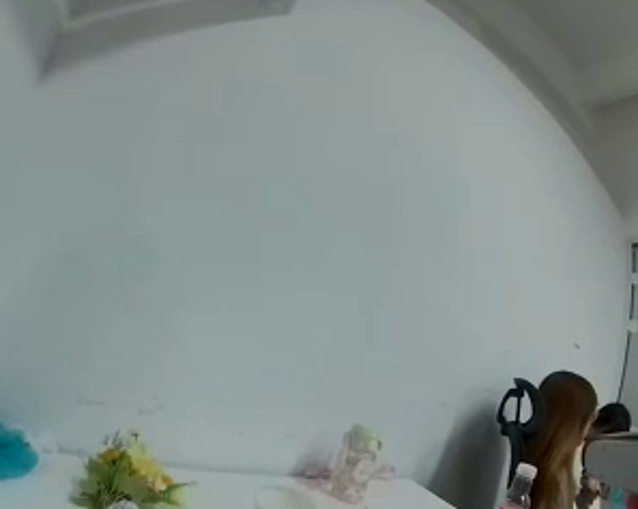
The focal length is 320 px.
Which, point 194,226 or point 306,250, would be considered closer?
point 194,226

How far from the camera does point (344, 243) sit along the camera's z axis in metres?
0.852

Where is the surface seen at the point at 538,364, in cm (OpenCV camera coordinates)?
(94.9, 39.6, 126.9)

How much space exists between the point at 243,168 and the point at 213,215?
137 millimetres

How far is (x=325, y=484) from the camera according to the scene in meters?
0.666

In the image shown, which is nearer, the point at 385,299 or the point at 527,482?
the point at 527,482

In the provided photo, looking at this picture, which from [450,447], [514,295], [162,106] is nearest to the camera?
[162,106]

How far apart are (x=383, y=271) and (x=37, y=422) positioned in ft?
2.997

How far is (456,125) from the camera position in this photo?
1.164m

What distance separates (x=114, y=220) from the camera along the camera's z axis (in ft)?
1.979

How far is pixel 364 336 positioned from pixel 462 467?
0.677m

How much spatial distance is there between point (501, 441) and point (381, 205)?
1.013 m

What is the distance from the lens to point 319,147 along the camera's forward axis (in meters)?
0.866

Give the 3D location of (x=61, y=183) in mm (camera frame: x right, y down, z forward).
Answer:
(-515, -184, 562)

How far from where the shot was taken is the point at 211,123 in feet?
2.439

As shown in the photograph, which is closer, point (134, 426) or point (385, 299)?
point (134, 426)

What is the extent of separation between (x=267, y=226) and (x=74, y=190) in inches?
16.95

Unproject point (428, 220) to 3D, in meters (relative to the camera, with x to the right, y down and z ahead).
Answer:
(0.323, -0.108, 1.012)

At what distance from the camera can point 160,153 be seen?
0.674m

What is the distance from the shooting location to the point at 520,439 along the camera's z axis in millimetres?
771

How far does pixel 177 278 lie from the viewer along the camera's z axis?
64.3cm

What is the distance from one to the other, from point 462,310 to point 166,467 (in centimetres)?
97.3

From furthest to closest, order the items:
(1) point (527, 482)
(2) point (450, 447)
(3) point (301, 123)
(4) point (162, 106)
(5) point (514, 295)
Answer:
(5) point (514, 295)
(2) point (450, 447)
(3) point (301, 123)
(4) point (162, 106)
(1) point (527, 482)
